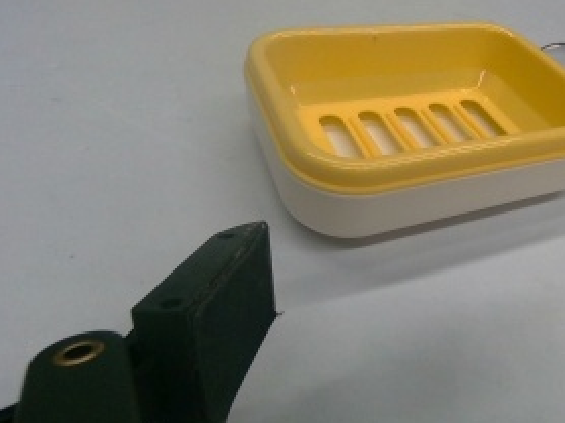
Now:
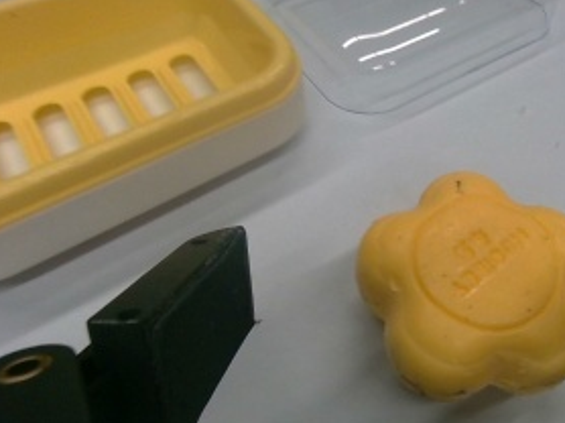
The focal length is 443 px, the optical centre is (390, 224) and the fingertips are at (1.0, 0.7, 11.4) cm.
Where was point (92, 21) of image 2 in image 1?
[418, 56]
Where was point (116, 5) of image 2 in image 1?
[438, 48]
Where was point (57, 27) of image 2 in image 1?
[395, 54]
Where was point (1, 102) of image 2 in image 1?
[334, 101]
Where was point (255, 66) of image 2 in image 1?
[556, 119]
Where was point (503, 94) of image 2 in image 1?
out of view
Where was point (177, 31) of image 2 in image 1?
[465, 81]
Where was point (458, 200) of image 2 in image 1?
out of view
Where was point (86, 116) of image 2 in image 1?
[402, 128]
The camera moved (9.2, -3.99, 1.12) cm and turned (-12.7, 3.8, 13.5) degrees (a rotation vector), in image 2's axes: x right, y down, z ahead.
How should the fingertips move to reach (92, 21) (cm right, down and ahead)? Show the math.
Match in image 1: (418, 56)
Lens distortion: small
Corrected for the turn = (418, 56) rotated by (12.7, -3.8, -13.5) degrees = (333, -67)
Shift in x = 333 − 92 = 241 px
Pixels from centre = 333 − 390 = -57 px
Depth = (focal length × move right − pixels from centre × move ahead) / shift = (443 × 9.2 − (-57) × 1.12) / 241 = (4075.6 − (-63.84)) / 241 = 4139.44 / 241 = 17.2 cm
Right of the camera ≈ -11.7 cm
Down from the camera ≈ -8.0 cm
Offset = (right, down, depth) − fingertips = (-11.7, -8.0, 17.2) − (1.0, 0.7, 11.4) = (-12.7, -8.7, 5.8) cm
Would closing now pinch that exact spot? no
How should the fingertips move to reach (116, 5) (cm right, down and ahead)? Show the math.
Match in image 1: (438, 48)
Lens distortion: small
Corrected for the turn = (438, 48) rotated by (12.7, -3.8, -13.5) degrees = (353, -81)
Shift in x = 353 − 116 = 237 px
Pixels from centre = 353 − 390 = -37 px
Depth = (focal length × move right − pixels from centre × move ahead) / shift = (443 × 9.2 − (-37) × 1.12) / 237 = (4075.6 − (-41.44)) / 237 = 4117.04 / 237 = 17.4 cm
Right of the camera ≈ -10.9 cm
Down from the camera ≈ -8.7 cm
Offset = (right, down, depth) − fingertips = (-10.9, -8.7, 17.4) − (1.0, 0.7, 11.4) = (-11.9, -9.4, 6.0) cm
Would closing now pinch that exact spot? no
